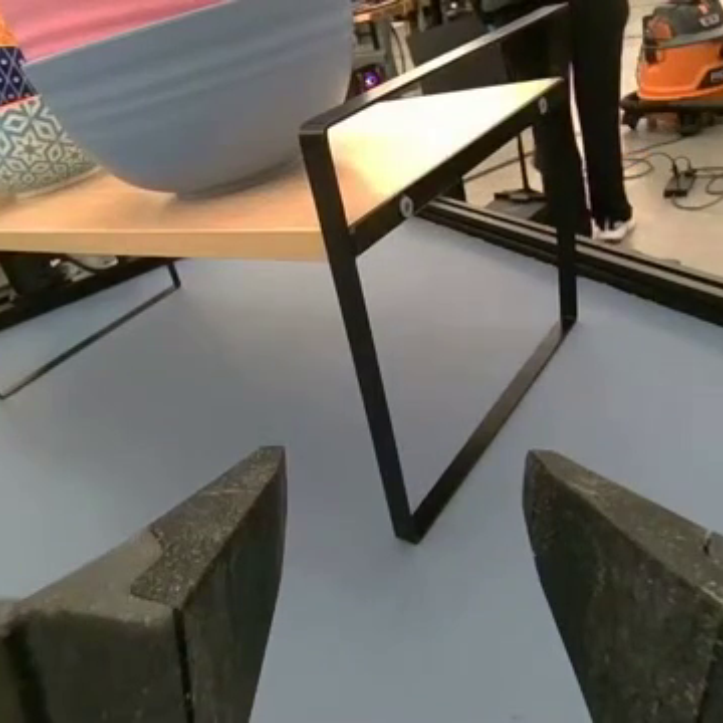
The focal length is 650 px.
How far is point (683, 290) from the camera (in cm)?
40.1
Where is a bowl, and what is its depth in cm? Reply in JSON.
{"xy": [185, 99], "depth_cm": 25.6}
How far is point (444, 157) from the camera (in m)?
0.260
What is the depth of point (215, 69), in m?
0.249
